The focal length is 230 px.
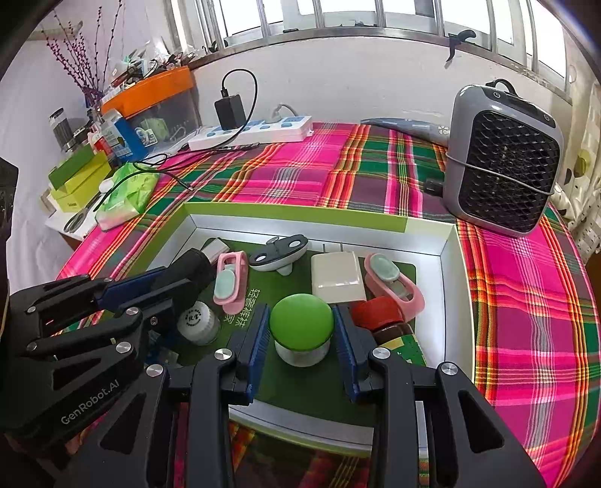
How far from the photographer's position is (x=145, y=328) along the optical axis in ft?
0.292

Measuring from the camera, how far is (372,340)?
0.089 m

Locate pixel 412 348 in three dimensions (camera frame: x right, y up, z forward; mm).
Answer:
(56, -47, 96)

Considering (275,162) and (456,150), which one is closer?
(456,150)

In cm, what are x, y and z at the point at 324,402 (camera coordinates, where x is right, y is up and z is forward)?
(1.5, -8.4, 10.9)

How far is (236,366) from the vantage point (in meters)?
0.075

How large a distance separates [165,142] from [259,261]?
0.567 meters

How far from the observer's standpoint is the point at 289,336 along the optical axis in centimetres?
10.9

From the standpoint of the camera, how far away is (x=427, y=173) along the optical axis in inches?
9.66

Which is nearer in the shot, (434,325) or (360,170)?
(434,325)

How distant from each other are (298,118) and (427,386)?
42.7cm

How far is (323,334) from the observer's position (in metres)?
0.108

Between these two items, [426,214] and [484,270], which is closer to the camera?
[484,270]

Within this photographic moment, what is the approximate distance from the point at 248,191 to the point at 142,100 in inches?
18.33

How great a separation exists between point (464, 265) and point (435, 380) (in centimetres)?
8.1

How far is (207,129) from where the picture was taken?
43.4 centimetres

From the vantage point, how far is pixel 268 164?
305 millimetres
